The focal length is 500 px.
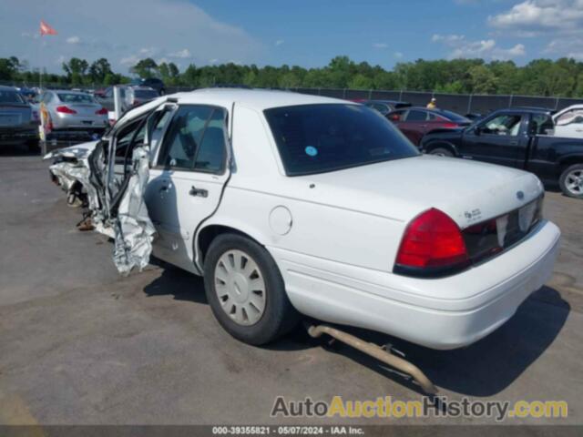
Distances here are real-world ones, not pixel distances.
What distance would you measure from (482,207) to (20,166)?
1071cm

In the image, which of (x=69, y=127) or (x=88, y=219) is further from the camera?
(x=69, y=127)

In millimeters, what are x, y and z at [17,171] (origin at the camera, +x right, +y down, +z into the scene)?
(-5603, -960, 10156)

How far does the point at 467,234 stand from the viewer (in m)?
2.73

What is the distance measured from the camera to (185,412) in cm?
281

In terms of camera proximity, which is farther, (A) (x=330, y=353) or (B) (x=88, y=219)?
(B) (x=88, y=219)

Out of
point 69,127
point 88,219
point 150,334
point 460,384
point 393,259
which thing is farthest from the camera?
point 69,127

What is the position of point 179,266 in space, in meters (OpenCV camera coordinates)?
(-0.92, 0.39, 4.10)

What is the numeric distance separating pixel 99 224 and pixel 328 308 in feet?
9.49

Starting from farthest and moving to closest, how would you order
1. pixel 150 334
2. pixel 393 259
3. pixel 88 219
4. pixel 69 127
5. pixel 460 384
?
pixel 69 127 → pixel 88 219 → pixel 150 334 → pixel 460 384 → pixel 393 259

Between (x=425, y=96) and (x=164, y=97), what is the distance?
1061 inches

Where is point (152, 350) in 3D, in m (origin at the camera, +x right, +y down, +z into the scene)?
(-0.97, 0.92, 3.45)

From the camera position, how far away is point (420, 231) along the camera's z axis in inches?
102

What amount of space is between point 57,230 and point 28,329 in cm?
278

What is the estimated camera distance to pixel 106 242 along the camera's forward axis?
583cm

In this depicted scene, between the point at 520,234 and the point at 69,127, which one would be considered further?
the point at 69,127

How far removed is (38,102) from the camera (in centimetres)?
1540

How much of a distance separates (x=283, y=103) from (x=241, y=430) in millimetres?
2284

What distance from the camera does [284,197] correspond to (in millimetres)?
3029

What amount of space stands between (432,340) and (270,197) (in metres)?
1.27

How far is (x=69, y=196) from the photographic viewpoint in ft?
23.1

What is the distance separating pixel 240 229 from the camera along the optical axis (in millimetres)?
3273

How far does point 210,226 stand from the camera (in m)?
3.59
